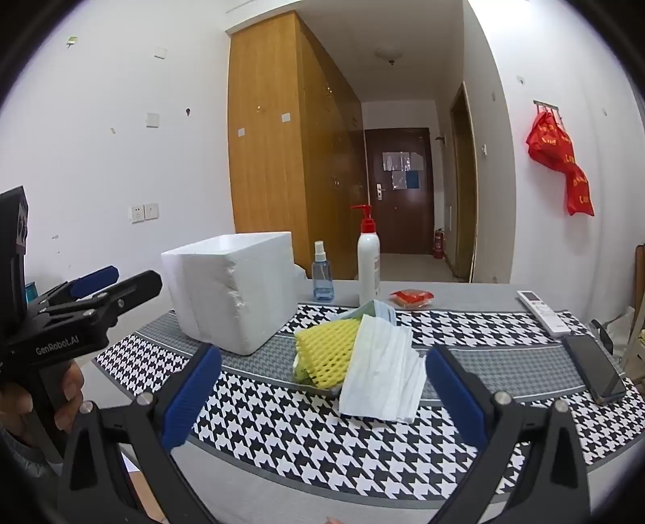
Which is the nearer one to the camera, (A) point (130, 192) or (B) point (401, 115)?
(A) point (130, 192)

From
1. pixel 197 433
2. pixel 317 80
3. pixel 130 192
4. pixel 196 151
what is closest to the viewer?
pixel 197 433

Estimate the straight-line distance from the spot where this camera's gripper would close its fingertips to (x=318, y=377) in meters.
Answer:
0.125

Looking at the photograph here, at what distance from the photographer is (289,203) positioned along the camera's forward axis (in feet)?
5.096

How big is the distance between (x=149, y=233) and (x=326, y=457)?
132.0cm

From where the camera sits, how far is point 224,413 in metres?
0.238

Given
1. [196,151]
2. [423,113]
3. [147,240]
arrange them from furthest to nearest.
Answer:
[423,113], [196,151], [147,240]

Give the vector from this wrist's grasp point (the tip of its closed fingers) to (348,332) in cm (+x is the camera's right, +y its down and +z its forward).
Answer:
(2.8, 3.0, 14.9)

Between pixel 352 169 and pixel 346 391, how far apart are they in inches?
113.89

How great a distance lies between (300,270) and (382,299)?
1116mm

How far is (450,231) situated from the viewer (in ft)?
9.550

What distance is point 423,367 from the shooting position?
0.292 metres

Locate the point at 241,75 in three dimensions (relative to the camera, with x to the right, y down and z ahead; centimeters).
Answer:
(-61.0, -149.6, 133.5)

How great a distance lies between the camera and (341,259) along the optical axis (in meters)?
2.341

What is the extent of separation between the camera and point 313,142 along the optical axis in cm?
158.2

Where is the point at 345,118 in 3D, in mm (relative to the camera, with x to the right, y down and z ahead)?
(262, -1779, 2415)

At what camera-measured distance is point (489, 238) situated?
1494 mm

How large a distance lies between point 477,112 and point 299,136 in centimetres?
140.2

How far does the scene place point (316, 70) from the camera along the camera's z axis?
1.533 m

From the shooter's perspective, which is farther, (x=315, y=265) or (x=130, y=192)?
(x=130, y=192)

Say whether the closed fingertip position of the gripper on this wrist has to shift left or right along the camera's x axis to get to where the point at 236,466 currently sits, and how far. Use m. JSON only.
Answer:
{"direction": "left", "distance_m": 0.082}

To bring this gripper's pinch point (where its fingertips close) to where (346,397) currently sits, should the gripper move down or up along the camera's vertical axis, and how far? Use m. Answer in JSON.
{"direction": "down", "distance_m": 0.087}

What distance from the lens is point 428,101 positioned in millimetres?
2941

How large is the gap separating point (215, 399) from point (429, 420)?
25.1 centimetres

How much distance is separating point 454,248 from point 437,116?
2145 mm

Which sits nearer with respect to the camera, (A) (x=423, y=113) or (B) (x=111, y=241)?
(B) (x=111, y=241)

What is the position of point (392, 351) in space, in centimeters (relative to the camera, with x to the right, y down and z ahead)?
(7.8, 8.6, 26.0)
